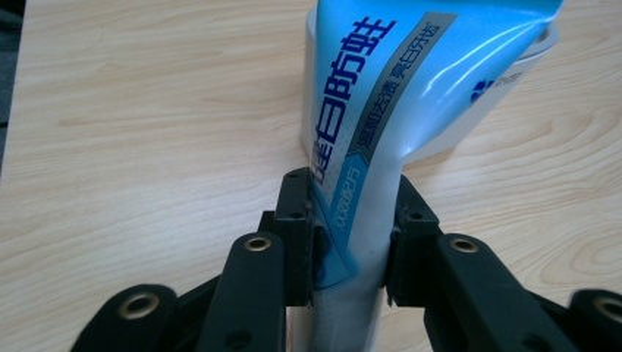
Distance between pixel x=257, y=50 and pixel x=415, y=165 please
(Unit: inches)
7.6

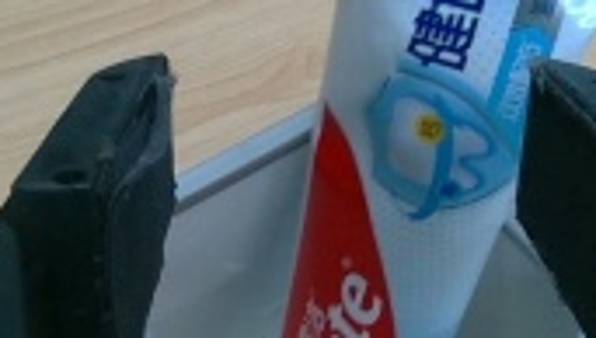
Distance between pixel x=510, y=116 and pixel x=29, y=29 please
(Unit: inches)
10.0

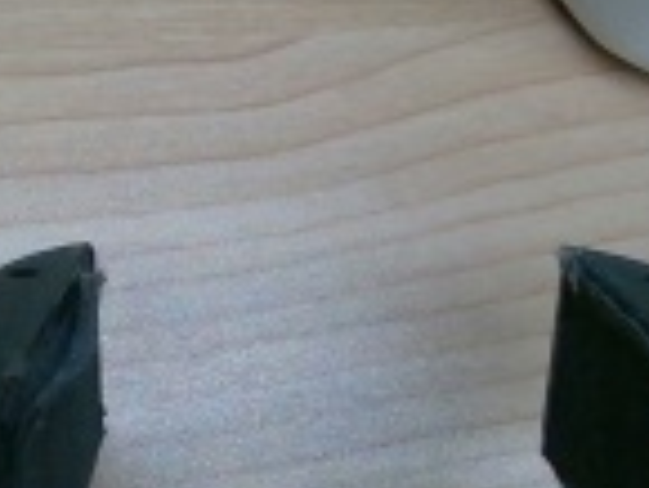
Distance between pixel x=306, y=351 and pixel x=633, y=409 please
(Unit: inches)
1.9

